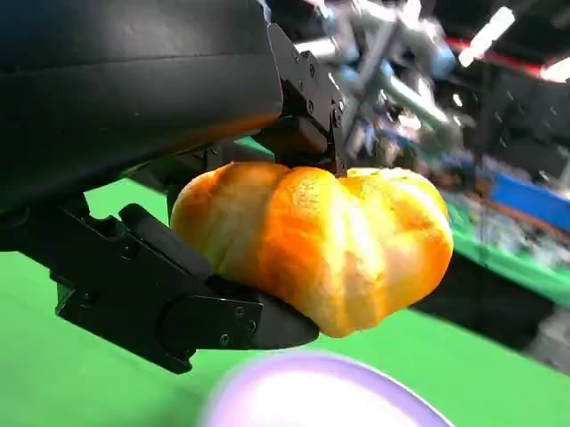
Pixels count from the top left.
- How far from the plate at <312, 396> is the spot at <538, 310>?
- around 719 mm
- Tell me how far into the scene the spot at <232, 390> sits, measured from the camera.
- around 228 mm
- Tell me the distance from the viewpoint to the plate at <312, 396>.
- around 265 mm
- From the camera's point of view, is the spot at <318, 381> or the spot at <456, 386> farther away?
- the spot at <456, 386>
- What's the z-distance of the spot at <506, 392> from the camera?
- around 385 mm
- distance from camera to the spot at <497, 118>?
- around 2725 mm
